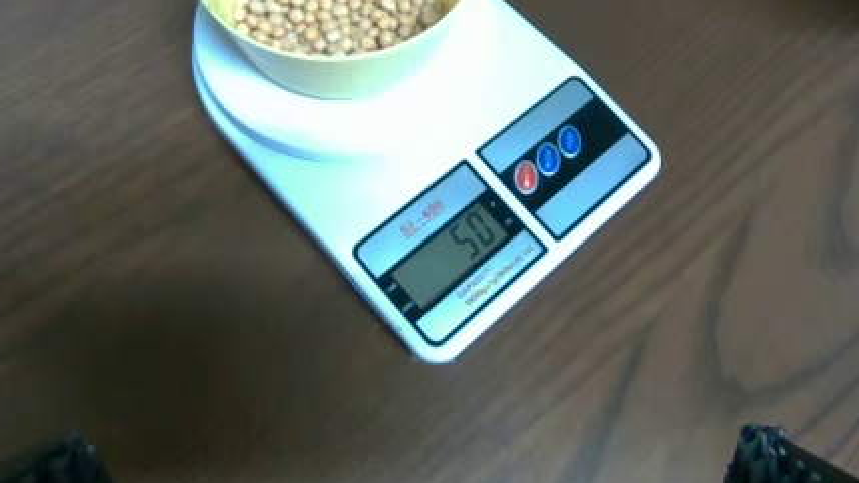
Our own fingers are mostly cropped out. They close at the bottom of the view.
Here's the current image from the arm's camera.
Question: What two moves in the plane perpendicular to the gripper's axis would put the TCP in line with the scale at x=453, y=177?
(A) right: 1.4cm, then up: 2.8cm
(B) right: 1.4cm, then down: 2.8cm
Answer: (B) right: 1.4cm, then down: 2.8cm

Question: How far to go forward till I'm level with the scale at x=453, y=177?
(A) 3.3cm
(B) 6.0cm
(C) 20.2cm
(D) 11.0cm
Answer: (C) 20.2cm

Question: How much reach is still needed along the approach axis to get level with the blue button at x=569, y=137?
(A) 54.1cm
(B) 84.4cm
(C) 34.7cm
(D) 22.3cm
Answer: (D) 22.3cm

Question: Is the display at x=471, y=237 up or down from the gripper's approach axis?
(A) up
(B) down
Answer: (B) down

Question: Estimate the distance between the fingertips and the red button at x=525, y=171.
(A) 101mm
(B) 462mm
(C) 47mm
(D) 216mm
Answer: (D) 216mm

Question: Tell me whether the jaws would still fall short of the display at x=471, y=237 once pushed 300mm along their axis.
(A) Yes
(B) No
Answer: (B) No

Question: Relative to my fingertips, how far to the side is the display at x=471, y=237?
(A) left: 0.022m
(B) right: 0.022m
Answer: (B) right: 0.022m

